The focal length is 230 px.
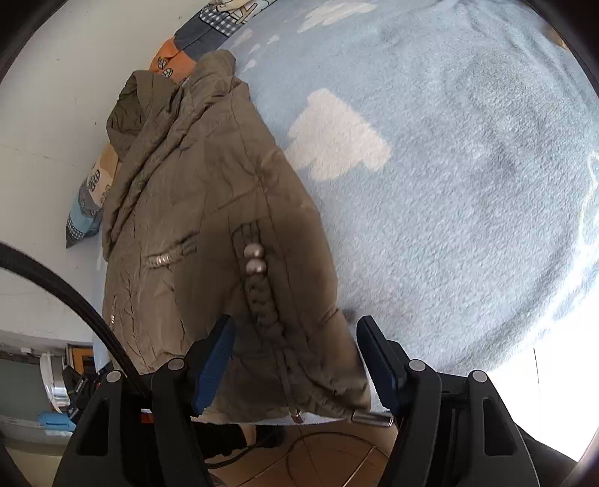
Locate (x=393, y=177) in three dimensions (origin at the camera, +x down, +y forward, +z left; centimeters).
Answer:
(-4.4, 11.4, -5.4)

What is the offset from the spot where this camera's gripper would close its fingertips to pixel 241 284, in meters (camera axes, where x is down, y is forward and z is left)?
(-0.020, 0.005, 0.033)

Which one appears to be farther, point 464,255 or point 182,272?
point 182,272

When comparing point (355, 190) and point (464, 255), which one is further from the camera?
point (355, 190)

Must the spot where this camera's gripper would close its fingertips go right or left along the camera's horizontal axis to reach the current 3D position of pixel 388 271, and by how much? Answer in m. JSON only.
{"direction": "right", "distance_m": 0.047}

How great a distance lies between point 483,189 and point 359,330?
0.318 feet

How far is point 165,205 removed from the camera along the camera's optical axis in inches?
8.05

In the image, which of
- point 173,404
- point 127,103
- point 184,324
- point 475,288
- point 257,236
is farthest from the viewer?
point 127,103

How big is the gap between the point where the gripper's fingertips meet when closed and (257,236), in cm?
5.4

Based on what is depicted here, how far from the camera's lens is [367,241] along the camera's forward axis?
0.390 ft

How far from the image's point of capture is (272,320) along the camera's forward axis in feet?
0.394

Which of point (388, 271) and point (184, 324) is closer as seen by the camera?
point (388, 271)

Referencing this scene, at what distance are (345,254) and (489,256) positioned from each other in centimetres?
7.9

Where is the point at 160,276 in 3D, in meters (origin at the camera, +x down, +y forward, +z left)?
(0.018, 0.187, 0.125)

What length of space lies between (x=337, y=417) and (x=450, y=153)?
156 mm

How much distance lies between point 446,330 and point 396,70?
175mm

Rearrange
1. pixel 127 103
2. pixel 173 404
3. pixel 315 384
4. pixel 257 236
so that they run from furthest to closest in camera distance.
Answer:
pixel 127 103 → pixel 257 236 → pixel 315 384 → pixel 173 404

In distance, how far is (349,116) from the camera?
0.134 m

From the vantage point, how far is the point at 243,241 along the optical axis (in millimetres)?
137

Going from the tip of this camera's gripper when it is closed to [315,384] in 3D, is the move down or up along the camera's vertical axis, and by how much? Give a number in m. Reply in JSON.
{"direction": "down", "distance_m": 0.032}

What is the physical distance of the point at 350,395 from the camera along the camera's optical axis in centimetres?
10.3

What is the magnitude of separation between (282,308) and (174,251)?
11.2 cm

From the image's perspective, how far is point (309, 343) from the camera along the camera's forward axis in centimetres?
11.2

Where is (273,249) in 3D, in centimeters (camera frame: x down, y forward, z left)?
(-0.4, 12.8, 1.2)

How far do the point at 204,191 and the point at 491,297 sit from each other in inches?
7.92

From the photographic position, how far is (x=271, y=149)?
15.5cm

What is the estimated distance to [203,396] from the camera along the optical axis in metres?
0.065
